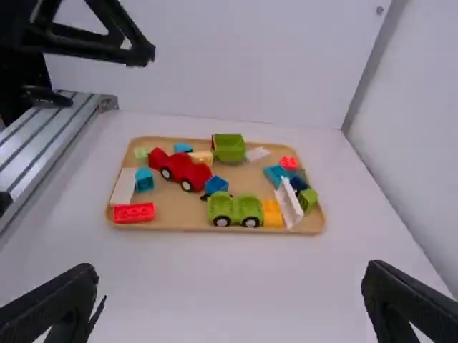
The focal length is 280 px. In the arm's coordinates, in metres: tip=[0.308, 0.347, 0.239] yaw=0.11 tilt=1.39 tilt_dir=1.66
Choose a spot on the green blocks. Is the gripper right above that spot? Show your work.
Green blocks: at (236, 209)
Spot straight below the gripper: below the image
Error right in the image ~ 0.040 m
Error up in the image ~ 0.290 m
Image right, in the arm's axes = (cos(yaw), sin(yaw)) = (cos(0.11), sin(0.11)) = (0.994, 0.110)
Image up, in the arm's axes = (-sin(yaw), cos(yaw)) = (-0.110, 0.994)
Move = error right * image right + error up * image up = 0.040 * (0.994, 0.110) + 0.290 * (-0.110, 0.994) = (0.008, 0.293) m
Goal = tip + move = (0.308, 0.347) + (0.008, 0.293) = (0.316, 0.640) m
Length of the move = sqrt(0.008**2 + 0.293**2) = 0.293 m
Lined up (within 0.02 m)? 0.293 >= 0.02, so no
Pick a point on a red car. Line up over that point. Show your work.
Red car: at (184, 172)
Spot straight below the gripper: below the image
Error right in the image ~ -0.057 m
Error up in the image ~ 0.364 m
Image right, in the arm's axes = (cos(yaw), sin(yaw)) = (cos(0.11), sin(0.11)) = (0.994, 0.110)
Image up, in the arm's axes = (-sin(yaw), cos(yaw)) = (-0.110, 0.994)
Move = error right * image right + error up * image up = -0.057 * (0.994, 0.110) + 0.364 * (-0.110, 0.994) = (-0.097, 0.356) m
Goal = tip + move = (0.308, 0.347) + (-0.097, 0.356) = (0.211, 0.703) m
Length of the move = sqrt((-0.097)**2 + 0.356**2) = 0.369 m
Lined up before the move (within 0.02 m)? 0.369 >= 0.02, so no
